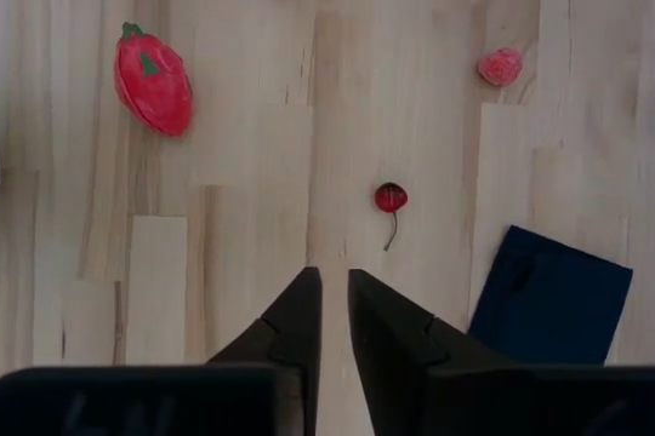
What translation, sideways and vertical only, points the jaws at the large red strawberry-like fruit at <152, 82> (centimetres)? 10.7cm left; 5.4cm up
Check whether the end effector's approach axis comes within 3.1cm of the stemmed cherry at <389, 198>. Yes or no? no
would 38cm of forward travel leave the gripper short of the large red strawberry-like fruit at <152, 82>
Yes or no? no
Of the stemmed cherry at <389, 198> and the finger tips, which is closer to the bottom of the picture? the finger tips
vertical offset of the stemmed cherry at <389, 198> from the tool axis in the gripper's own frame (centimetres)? 3.0cm down
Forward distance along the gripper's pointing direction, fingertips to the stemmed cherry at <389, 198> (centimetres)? 19.2cm
